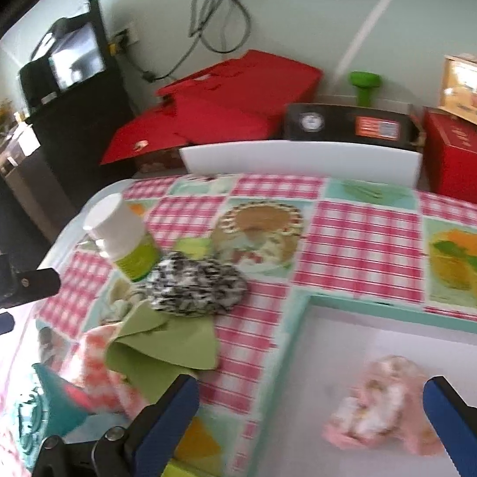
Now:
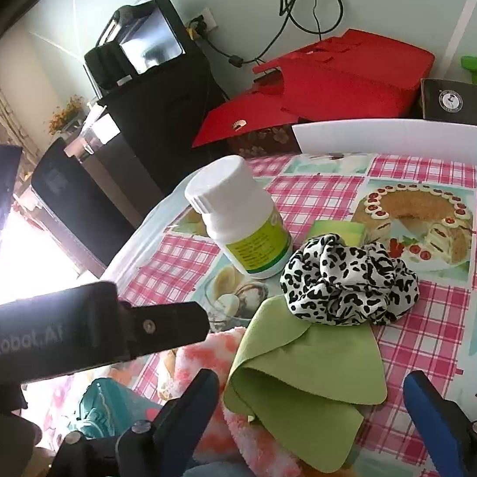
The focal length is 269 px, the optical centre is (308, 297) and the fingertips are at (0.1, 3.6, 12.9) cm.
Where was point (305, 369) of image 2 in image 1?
[160, 345]
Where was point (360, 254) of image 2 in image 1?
[195, 264]
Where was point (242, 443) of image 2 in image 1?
[120, 395]
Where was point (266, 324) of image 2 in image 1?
[136, 317]
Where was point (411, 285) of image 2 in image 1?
[235, 283]
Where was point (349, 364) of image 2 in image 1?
[191, 342]
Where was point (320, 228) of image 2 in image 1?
[183, 243]
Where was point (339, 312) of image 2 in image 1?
[182, 306]
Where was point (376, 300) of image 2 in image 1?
[206, 296]
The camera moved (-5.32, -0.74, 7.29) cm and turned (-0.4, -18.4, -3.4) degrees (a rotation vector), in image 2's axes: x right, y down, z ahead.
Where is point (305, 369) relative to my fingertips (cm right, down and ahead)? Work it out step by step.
Match in image 1: (160, 345)
Lens distortion: too large to triangulate
Depth ≈ 14.0 cm
Right of the camera = (x − centre x) × depth ÷ focal length = (305 − 308) × 14.0 ÷ 269 = -0.2 cm
Down from the camera = (y − centre y) × depth ÷ focal length = (369 − 297) × 14.0 ÷ 269 = 3.7 cm
From the fingertips = (right, down, depth) − fingertips = (-0.2, 3.7, 14.0) − (0.1, 3.6, 12.9) = (-0.3, 0.1, 1.1) cm
Would closing now pinch that exact spot? maybe
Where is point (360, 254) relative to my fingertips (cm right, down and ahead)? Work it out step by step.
Match in image 1: (195, 264)
Lens distortion: too large to triangulate
Depth ≈ 15.3 cm
Right of the camera = (x − centre x) × depth ÷ focal length = (360 − 308) × 15.3 ÷ 269 = 3.0 cm
Down from the camera = (y − centre y) × depth ÷ focal length = (254 − 297) × 15.3 ÷ 269 = -2.4 cm
From the fingertips = (right, down, depth) − fingertips = (3.0, -2.4, 15.3) − (0.1, 3.6, 12.9) = (2.9, -6.0, 2.4) cm
Would closing now pinch that exact spot? no
